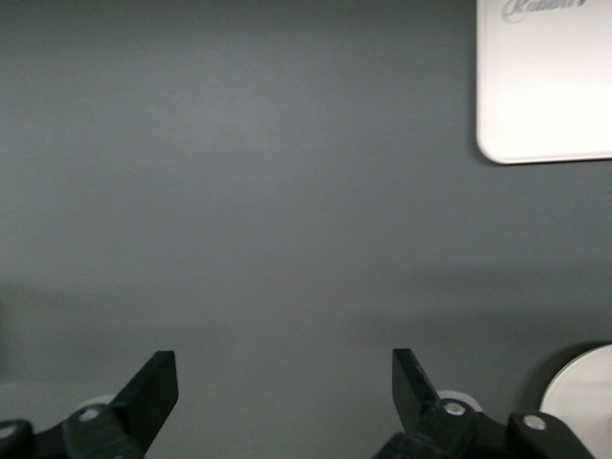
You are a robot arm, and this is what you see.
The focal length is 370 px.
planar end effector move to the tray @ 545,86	282 mm right; 208 mm up
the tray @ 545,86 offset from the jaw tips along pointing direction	278 mm
